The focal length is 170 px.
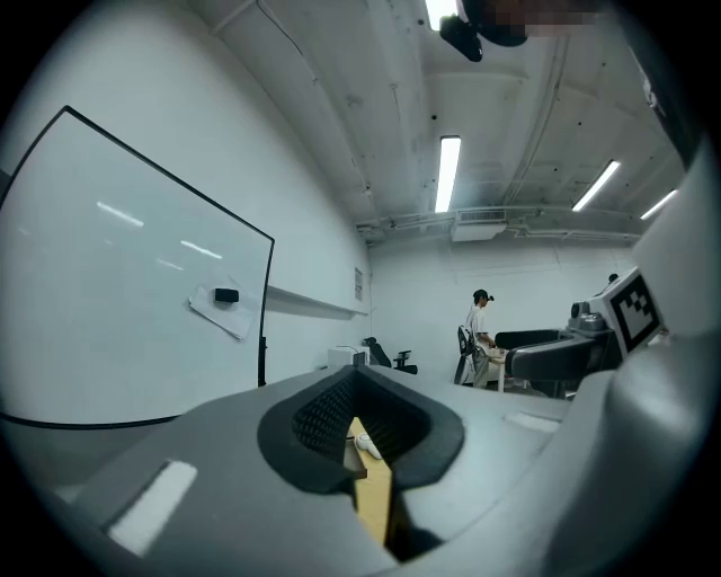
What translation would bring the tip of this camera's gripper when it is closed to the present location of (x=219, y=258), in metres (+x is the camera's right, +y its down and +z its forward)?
(-0.627, -0.179, 0.515)

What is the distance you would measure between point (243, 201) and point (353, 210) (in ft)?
7.100

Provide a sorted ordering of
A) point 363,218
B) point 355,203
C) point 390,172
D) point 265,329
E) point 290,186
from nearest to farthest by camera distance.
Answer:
1. point 265,329
2. point 290,186
3. point 390,172
4. point 355,203
5. point 363,218

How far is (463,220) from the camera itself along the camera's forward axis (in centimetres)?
267.9

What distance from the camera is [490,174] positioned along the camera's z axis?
82.53 inches

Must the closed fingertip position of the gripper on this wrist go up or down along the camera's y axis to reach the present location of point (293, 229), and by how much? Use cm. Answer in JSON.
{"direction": "up", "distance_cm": 56.1}

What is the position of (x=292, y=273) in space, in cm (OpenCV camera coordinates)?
(-55.3, -11.3, 135.5)

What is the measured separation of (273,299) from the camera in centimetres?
132.3

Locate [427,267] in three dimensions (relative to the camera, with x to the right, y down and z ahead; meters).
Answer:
(1.464, -0.412, 3.483)

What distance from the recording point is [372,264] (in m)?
3.883

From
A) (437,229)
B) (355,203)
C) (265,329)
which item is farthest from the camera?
(437,229)

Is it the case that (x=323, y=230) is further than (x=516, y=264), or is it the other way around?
(x=516, y=264)

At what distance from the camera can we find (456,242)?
3399 millimetres

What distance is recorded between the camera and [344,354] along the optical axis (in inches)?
66.43

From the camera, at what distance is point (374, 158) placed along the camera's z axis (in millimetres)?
2021

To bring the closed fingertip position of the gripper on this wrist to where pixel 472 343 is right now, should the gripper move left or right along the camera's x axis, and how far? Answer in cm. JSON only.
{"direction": "right", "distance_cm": 156.5}

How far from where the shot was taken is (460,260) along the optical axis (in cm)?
329.9

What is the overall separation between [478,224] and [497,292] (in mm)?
1435

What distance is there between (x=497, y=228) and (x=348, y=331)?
339.5cm

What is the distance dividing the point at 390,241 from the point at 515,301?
9.942ft

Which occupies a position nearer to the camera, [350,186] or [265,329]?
[265,329]

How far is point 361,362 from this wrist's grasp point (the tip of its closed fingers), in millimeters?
1852

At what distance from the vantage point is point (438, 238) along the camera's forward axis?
11.637 ft

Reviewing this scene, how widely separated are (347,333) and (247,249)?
87.29 inches

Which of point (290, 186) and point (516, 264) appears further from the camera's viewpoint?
point (516, 264)

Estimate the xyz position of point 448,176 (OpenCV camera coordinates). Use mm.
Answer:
(1089, -1343, 1713)

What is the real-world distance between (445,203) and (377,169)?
1.104 metres
